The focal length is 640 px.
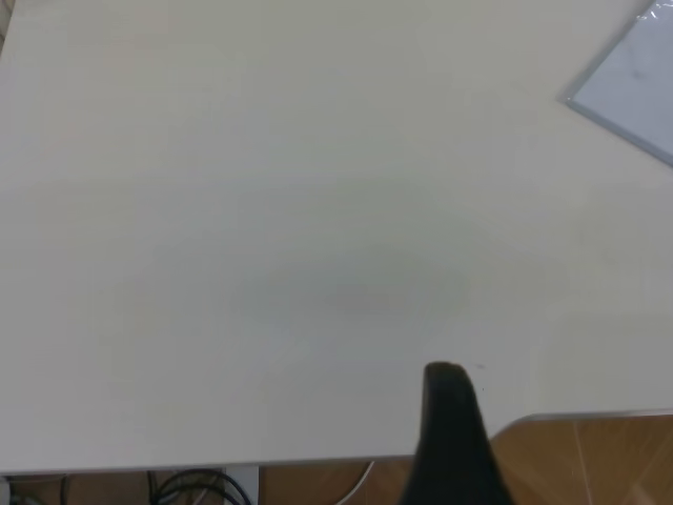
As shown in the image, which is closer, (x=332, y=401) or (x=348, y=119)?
(x=332, y=401)

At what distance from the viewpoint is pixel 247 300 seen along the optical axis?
495mm

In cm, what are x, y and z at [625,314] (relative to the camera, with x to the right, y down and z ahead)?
(21.2, 4.1, 49.0)

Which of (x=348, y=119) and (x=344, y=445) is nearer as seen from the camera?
(x=344, y=445)

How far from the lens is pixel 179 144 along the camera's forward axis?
55.8 cm

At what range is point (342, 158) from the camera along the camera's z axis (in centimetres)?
55.1

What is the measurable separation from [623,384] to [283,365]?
244mm

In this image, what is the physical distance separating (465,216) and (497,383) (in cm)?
14.0

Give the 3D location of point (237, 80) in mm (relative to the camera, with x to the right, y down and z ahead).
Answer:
(-96, -163, 586)

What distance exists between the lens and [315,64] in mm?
593

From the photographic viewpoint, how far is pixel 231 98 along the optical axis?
0.578 meters

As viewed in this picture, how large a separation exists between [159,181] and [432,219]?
23.0cm

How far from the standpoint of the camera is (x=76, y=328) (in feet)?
1.592

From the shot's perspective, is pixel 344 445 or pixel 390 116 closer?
pixel 344 445

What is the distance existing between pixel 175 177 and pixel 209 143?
0.043 metres

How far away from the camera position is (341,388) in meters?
0.464

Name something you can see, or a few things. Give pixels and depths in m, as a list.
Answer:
- bag [630, 74]: 0.582 m

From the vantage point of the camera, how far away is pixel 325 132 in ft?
1.844
